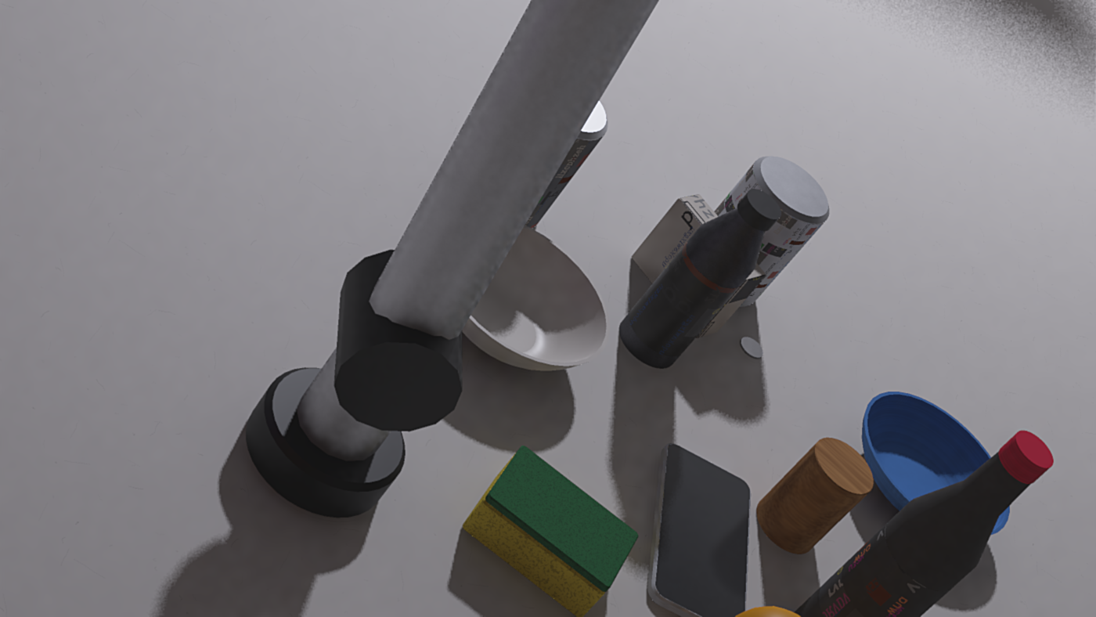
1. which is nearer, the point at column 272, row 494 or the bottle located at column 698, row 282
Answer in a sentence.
When the point at column 272, row 494 and the bottle located at column 698, row 282 are compared by distance to the camera, the closer is the point at column 272, row 494.
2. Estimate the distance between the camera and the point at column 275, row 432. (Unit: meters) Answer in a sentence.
The point at column 275, row 432 is at a depth of 1.16 m.
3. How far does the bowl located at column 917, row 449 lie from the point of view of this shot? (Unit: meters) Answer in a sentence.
Looking through the camera, the bowl located at column 917, row 449 is about 1.57 m away.
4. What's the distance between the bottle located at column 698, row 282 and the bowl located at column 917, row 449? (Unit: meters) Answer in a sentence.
In the real scene, the bottle located at column 698, row 282 and the bowl located at column 917, row 449 are separated by 0.28 m, point to point.
